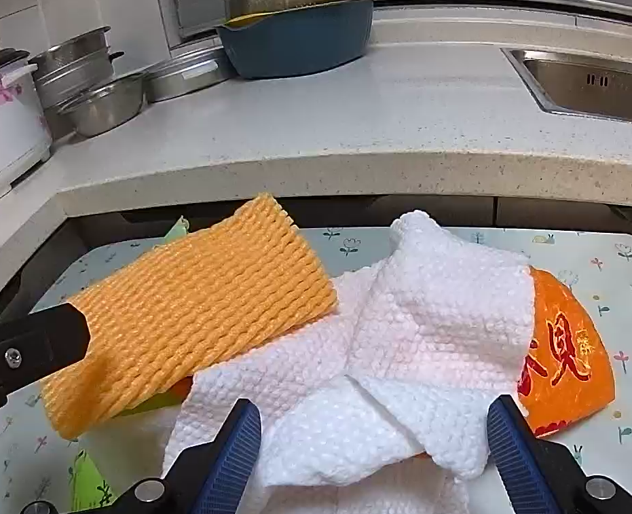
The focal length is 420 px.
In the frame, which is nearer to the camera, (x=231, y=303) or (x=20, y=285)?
(x=231, y=303)

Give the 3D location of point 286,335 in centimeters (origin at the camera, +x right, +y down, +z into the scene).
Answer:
(-1.2, 3.1, 16.9)

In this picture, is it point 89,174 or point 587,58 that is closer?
point 89,174

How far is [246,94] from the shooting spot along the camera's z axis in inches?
23.39

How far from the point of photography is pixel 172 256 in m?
0.176

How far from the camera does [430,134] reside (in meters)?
0.345

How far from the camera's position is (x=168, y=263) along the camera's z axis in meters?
0.173

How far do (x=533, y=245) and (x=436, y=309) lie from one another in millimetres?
208

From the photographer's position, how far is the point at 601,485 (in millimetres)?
61

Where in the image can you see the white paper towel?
(406, 375)

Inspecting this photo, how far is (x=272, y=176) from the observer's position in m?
0.373

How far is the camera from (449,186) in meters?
0.332

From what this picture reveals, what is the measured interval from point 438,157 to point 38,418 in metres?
0.384

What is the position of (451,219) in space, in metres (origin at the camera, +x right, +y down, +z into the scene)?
(0.119, -0.035, 0.360)

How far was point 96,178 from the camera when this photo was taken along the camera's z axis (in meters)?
0.448

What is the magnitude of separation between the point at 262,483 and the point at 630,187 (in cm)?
34.6

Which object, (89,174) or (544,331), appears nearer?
(544,331)

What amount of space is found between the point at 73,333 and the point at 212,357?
5.3 cm
